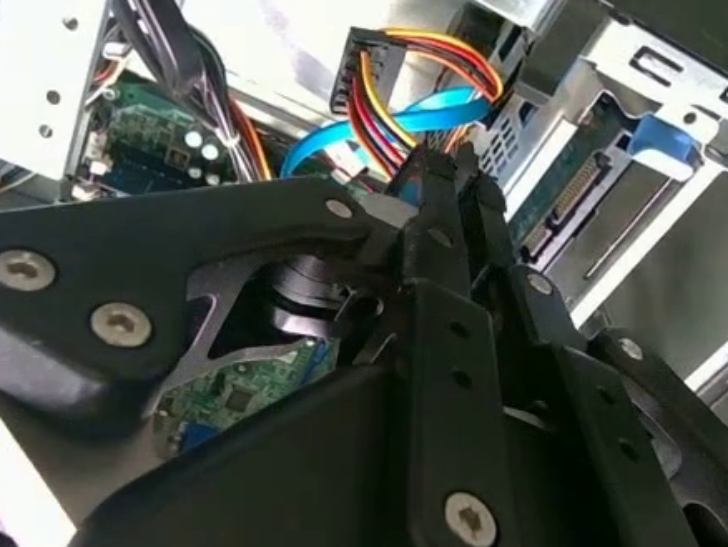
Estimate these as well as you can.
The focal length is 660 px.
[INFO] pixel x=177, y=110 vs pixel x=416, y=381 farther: pixel x=177, y=110
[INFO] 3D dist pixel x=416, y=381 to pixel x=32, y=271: 4.4 centimeters
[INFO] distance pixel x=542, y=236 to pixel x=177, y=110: 20.2 centimeters
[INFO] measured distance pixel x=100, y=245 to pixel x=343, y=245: 3.9 centimeters
